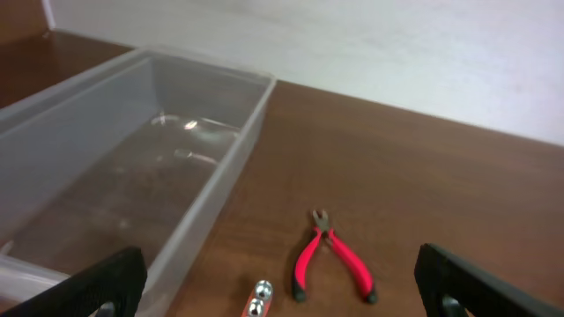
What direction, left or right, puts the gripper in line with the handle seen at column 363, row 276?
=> Right.
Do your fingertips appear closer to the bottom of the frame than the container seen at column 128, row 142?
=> Yes.
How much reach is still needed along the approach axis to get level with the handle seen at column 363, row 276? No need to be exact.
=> Roughly 13 centimeters.
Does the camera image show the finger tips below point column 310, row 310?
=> No.
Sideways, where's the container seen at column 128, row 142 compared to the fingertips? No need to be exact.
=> 21 centimeters to the left.
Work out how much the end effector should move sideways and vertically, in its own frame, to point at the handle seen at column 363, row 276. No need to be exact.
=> 8 centimeters to the right, then 15 centimeters down.
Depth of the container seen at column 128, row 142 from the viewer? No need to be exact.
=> Roughly 38 centimeters.
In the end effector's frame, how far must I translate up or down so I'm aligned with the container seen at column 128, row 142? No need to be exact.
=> 7 centimeters down.
